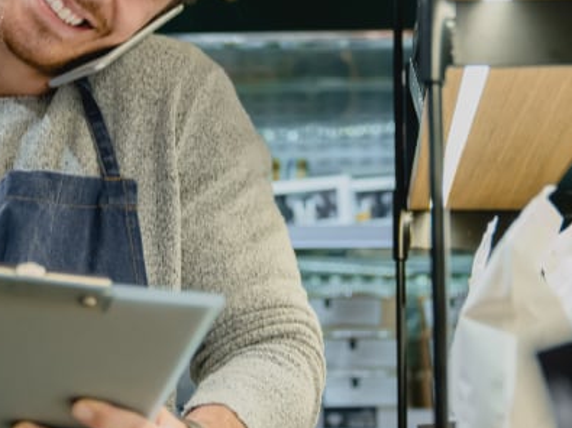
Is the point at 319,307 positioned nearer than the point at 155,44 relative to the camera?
No

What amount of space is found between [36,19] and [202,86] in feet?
0.80

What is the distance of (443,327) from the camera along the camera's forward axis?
2.93 feet

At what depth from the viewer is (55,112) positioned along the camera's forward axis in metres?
1.59

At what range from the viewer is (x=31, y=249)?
1.46m

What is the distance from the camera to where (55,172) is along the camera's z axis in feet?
5.00

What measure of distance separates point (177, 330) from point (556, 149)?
70cm

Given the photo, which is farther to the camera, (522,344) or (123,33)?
(123,33)

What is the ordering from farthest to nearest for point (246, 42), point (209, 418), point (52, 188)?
point (246, 42), point (52, 188), point (209, 418)

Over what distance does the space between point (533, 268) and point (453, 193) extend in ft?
2.60

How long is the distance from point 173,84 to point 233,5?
46.4 inches

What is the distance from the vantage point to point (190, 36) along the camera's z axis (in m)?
2.82

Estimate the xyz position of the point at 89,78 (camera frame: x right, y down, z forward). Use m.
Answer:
(-0.27, -0.19, 1.65)

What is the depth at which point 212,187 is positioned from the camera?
1.56 m

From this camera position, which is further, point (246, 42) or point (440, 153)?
point (246, 42)

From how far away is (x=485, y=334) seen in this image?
0.93 metres

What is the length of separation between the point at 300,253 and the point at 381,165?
1.24ft

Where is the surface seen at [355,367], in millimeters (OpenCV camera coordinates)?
(178, 396, 3109)

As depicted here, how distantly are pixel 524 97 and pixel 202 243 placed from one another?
470 millimetres

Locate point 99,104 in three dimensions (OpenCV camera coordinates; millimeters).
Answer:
(-254, -149, 1631)

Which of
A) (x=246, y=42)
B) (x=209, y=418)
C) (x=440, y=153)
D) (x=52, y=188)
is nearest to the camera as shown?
(x=440, y=153)

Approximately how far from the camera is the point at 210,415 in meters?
1.28

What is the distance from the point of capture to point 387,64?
3.08m
